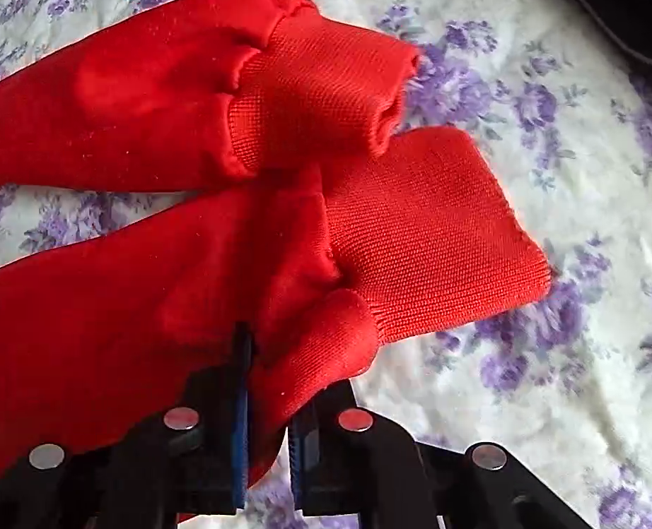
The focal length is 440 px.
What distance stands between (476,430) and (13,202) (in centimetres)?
23.9

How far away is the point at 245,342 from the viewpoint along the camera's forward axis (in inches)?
4.40

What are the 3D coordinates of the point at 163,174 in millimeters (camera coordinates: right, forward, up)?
(-56, 141, 31)

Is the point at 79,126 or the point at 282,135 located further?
the point at 79,126

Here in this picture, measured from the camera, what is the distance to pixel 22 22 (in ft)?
0.702

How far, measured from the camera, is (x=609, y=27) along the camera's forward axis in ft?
0.440

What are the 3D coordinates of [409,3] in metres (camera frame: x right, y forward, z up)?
(0.040, 0.162, 0.112)

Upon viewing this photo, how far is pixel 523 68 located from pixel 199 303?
151 mm

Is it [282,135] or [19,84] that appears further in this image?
[19,84]

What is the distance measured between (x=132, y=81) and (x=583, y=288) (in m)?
0.175

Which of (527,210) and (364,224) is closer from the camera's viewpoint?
(364,224)

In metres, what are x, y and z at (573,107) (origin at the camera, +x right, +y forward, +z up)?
(0.099, 0.142, 0.058)

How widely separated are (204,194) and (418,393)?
0.330ft

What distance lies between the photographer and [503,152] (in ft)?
0.479

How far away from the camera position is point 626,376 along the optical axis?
0.405 ft

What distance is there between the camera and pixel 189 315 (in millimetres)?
132

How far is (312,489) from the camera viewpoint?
0.071m

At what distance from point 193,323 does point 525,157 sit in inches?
5.07

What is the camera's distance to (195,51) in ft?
0.410

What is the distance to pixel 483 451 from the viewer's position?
7.2cm
